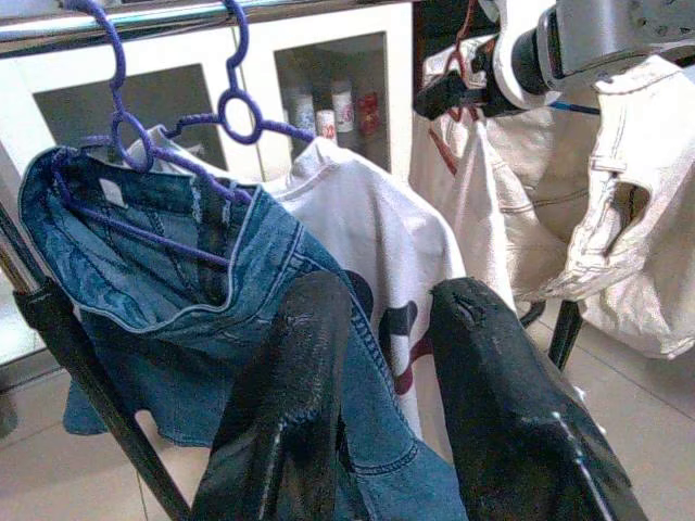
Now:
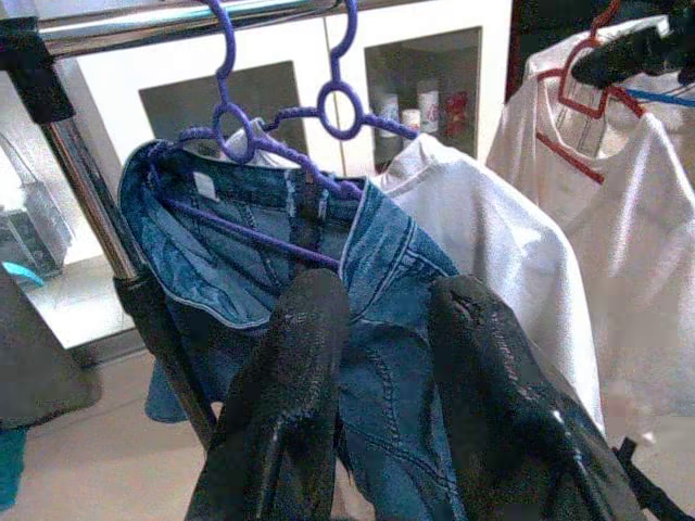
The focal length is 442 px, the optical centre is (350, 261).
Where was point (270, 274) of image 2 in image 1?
[182, 278]
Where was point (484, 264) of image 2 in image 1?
[384, 251]
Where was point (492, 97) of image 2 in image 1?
[399, 98]
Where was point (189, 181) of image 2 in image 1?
[96, 188]
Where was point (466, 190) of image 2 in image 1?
[362, 186]
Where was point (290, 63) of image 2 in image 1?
[199, 65]
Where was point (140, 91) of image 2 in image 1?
[35, 95]
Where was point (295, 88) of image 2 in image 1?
[206, 89]
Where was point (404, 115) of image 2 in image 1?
[319, 116]
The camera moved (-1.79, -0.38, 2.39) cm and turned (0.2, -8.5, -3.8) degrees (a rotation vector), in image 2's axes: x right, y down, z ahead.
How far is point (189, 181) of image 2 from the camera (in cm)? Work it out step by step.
Match in image 1: (96, 188)
Lens distortion: small
With the camera's turn undone = (96, 188) rotated by (-0.2, 8.5, 3.8) degrees = (182, 181)
Parallax in x = 182 - 189 = -7 px, too small to triangulate
Estimated depth ≈ 36.3 cm
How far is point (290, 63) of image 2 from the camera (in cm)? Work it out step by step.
Match in image 1: (199, 65)
Lens distortion: small
With the camera's turn undone = (199, 65) rotated by (-0.2, 8.5, 3.8) degrees = (282, 67)
Parallax in x = 282 - 290 = -8 px, too small to triangulate
Estimated depth ≈ 72.3 cm
